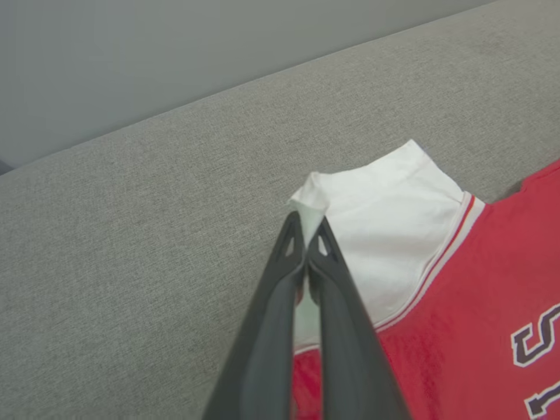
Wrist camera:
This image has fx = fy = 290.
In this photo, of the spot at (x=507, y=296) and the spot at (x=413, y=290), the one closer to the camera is the spot at (x=413, y=290).
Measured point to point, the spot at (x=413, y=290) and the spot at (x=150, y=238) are 18.4cm apart.
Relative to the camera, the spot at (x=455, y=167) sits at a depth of 23.1cm.
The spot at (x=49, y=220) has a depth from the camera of 23.1cm.
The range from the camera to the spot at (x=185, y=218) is 22.2cm.
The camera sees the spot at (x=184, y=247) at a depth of 21.3cm.
